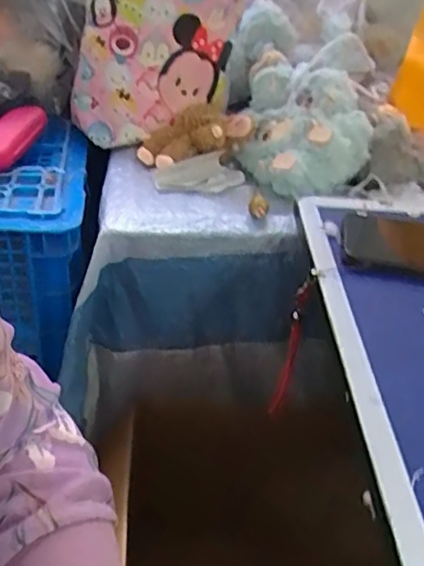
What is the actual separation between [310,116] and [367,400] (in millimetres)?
389

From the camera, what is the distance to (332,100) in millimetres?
678

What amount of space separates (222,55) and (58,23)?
209 mm

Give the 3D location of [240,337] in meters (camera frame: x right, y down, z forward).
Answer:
(0.033, 0.064, 0.688)

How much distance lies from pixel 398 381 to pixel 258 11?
0.538 meters

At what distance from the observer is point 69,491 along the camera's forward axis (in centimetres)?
31.8

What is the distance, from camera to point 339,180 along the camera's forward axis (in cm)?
68.6

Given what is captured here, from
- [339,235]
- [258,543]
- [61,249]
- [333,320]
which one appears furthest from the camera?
[258,543]

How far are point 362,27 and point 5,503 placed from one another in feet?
2.272

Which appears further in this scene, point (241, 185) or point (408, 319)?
point (241, 185)

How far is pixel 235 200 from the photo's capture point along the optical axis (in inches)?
25.74

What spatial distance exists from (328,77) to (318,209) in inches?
7.83

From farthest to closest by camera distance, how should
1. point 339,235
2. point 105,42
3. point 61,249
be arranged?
point 105,42, point 61,249, point 339,235

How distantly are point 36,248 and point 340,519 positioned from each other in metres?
0.567

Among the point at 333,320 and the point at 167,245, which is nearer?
the point at 333,320

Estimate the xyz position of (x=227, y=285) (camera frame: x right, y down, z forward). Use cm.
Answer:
(1.7, 0.3, 64.9)

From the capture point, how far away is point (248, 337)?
2.257ft

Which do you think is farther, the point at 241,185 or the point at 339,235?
the point at 241,185

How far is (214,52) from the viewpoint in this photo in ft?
2.311

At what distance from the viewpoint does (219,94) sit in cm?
73.6

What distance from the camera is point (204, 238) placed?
61.1cm

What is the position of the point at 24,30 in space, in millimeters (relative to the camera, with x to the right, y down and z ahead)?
(-242, -323, 784)

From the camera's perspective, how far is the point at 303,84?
75.8 centimetres
